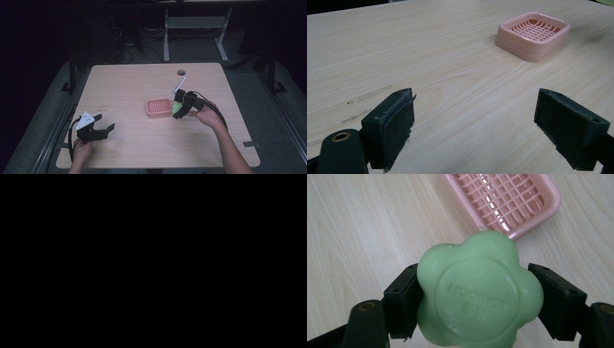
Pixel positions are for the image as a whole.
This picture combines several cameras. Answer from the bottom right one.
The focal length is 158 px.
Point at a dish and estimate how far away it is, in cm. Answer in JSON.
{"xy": [504, 201], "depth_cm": 16.5}
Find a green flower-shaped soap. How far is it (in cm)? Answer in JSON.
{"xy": [477, 293], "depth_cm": 6.7}
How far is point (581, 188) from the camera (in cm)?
17.8
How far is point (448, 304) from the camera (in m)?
0.069
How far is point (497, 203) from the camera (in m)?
0.165
